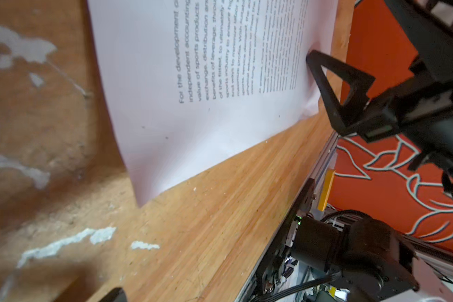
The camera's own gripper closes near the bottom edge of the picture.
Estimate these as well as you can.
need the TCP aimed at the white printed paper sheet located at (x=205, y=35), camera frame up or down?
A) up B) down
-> A) up
